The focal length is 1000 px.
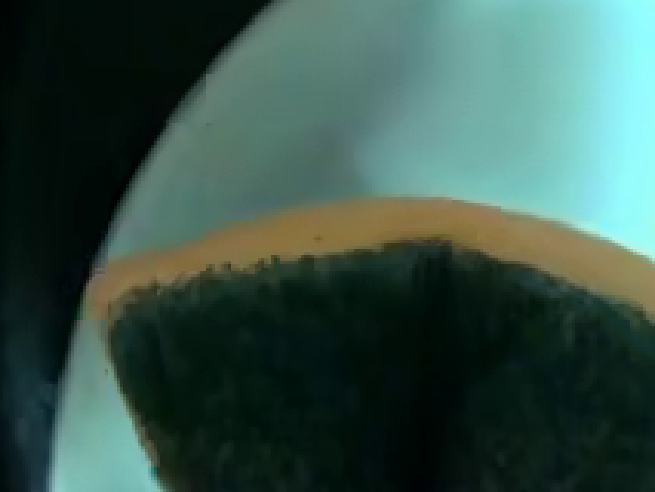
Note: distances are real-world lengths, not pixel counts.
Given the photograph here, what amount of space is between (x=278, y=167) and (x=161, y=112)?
0.020 m

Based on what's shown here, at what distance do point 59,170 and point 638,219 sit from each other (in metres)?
0.096

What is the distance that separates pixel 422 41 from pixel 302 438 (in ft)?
0.318

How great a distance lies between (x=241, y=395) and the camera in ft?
0.277

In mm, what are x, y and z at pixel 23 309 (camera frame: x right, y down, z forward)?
(-46, 10, 157)

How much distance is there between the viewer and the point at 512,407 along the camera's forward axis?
0.083 m

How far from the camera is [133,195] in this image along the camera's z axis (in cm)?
15.9

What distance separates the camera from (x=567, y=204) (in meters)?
0.170

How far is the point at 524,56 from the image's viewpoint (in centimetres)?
16.6

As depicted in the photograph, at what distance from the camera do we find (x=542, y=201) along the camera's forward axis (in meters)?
0.169

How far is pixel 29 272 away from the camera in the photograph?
157 mm

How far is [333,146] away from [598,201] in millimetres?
47

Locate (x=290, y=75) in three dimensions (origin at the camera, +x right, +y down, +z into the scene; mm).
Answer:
(-5, -27, 163)

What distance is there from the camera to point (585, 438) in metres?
0.082

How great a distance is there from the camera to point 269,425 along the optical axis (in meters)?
0.084

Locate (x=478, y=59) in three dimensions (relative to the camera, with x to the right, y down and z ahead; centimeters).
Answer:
(2.5, -3.1, 16.6)
